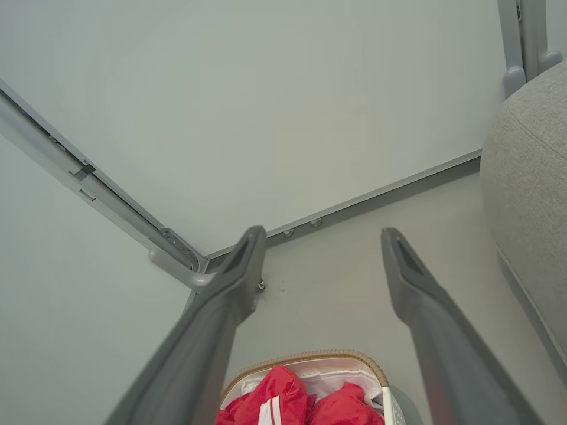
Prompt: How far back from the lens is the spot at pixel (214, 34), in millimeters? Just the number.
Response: 540

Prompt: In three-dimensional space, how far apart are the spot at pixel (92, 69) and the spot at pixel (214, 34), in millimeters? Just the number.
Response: 267

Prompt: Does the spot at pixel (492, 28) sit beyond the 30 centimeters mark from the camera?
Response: yes

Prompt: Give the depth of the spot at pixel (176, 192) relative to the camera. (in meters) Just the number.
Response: 0.811

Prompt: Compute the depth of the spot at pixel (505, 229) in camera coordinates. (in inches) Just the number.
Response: 13.5

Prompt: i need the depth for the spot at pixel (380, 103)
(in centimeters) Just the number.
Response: 58.6

